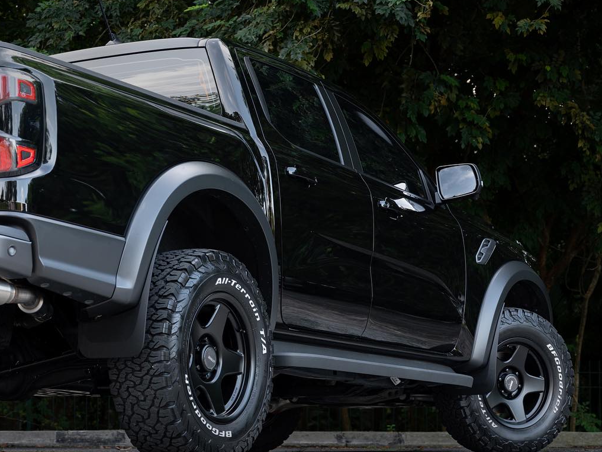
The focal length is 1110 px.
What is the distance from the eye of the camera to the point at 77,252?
3954 mm

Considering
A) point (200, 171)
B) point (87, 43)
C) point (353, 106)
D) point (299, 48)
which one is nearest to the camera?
point (200, 171)

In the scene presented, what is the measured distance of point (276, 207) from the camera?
503cm

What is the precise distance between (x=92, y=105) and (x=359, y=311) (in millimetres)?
1977

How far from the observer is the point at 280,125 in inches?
216

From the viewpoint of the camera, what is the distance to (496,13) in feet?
33.1

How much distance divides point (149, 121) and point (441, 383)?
2611mm

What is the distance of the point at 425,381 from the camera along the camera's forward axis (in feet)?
20.1

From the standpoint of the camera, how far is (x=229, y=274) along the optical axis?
15.1 feet

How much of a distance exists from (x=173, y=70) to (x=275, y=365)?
156 cm

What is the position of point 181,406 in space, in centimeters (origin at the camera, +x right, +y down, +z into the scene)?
(-46, 69, 424)

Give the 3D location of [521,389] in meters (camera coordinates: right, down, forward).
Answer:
(1.41, 1.04, 7.13)

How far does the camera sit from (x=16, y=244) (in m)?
3.75

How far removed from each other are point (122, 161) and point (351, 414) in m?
12.0

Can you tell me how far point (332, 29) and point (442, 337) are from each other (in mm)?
3871

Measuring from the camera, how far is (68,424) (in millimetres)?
13271

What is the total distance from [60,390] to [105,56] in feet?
5.87

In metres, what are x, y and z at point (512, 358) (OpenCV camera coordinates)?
(1.33, 0.83, 7.03)

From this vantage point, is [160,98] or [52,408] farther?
[52,408]

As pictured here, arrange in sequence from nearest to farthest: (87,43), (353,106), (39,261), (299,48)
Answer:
(39,261)
(353,106)
(299,48)
(87,43)

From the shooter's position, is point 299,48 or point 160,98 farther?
point 299,48

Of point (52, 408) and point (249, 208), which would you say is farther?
point (52, 408)

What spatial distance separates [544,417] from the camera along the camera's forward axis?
7008 mm
